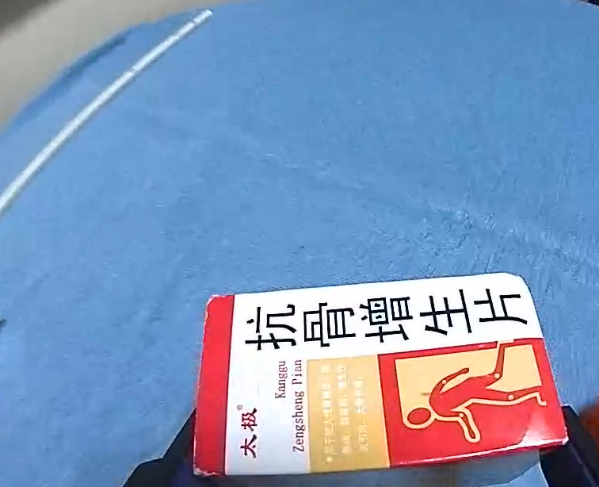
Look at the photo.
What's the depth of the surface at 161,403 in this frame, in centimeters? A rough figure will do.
19cm

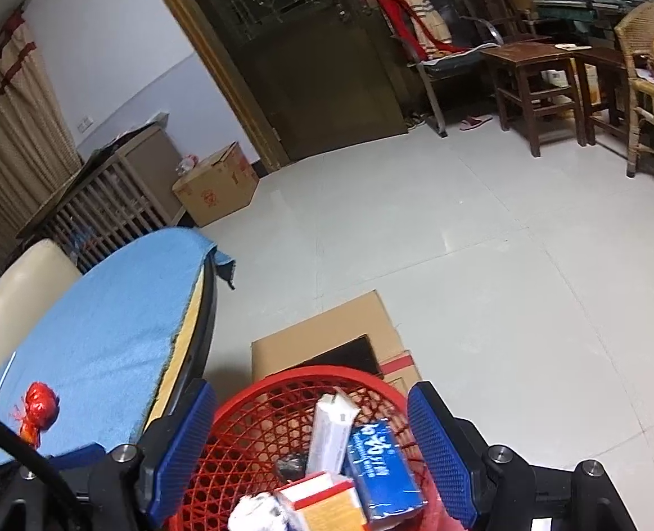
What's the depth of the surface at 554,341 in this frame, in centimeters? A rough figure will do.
75cm

